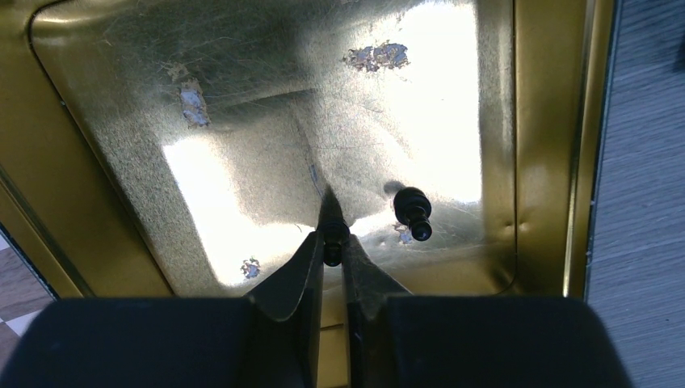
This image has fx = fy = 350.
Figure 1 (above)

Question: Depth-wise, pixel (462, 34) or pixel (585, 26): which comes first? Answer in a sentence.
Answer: Comparing pixel (462, 34) with pixel (585, 26), the nearer to the camera is pixel (585, 26).

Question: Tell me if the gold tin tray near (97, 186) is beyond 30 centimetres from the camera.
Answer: no

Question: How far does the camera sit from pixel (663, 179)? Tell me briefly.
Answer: The z-distance from the camera to pixel (663, 179) is 15.7 centimetres.

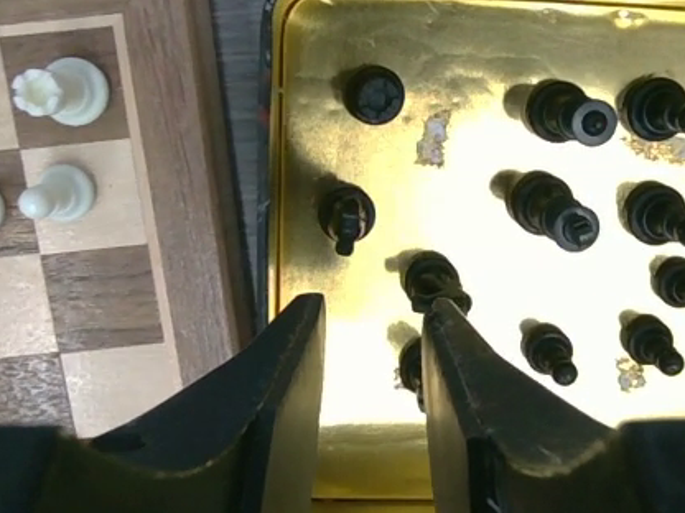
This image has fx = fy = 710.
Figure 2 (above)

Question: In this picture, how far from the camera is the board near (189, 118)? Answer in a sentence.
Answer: The distance from the camera to the board near (189, 118) comes out to 19.6 centimetres.

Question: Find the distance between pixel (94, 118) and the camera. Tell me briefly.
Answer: The distance from the camera to pixel (94, 118) is 19.3 centimetres.

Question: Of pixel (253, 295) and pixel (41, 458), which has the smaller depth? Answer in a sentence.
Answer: Of pixel (253, 295) and pixel (41, 458), the shallower in depth is pixel (41, 458).

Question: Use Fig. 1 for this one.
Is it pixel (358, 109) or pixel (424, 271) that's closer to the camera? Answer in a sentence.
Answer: Looking at pixel (358, 109) and pixel (424, 271), the camera sits closer to pixel (358, 109).

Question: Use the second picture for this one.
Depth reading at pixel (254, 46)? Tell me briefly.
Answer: Measured from the camera, pixel (254, 46) is 21.6 centimetres away.

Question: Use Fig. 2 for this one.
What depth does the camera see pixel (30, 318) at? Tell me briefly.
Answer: The camera is separated from pixel (30, 318) by 21.1 centimetres.

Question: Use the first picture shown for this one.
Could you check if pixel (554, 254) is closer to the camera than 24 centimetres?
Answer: yes

